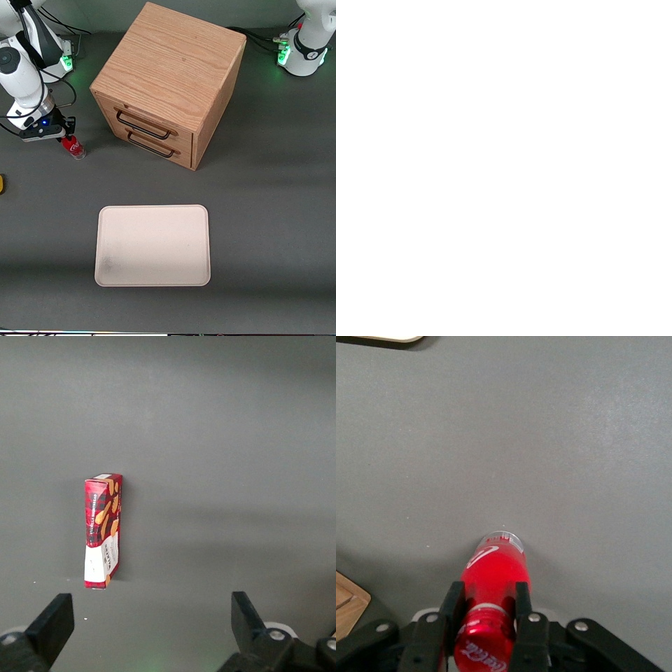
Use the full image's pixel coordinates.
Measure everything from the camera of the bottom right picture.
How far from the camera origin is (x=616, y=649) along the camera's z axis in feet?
0.288

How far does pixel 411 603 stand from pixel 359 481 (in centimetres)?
14.9

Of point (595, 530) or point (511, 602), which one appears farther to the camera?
point (595, 530)

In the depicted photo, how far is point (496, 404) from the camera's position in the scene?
29.0 centimetres

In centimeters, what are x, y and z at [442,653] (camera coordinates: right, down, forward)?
(-2.3, 5.5, 9.8)

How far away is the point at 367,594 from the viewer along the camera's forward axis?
0.298 m

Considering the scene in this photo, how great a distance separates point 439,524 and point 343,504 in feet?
0.357

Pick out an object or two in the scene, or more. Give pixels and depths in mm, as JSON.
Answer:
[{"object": "coke bottle", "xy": [494, 577], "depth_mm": 165}]

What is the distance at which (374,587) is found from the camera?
30.2cm

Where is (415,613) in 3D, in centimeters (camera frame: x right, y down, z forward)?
(-10.0, 12.3, 30.3)

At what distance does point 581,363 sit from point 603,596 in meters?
0.256

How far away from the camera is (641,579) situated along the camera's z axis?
0.299 meters

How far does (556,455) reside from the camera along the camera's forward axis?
292 mm

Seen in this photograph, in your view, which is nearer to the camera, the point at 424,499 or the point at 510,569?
the point at 510,569

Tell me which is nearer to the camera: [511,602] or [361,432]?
[511,602]

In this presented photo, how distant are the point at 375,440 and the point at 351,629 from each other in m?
0.213

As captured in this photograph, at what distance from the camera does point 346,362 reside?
289 millimetres

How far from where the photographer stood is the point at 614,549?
29.8cm
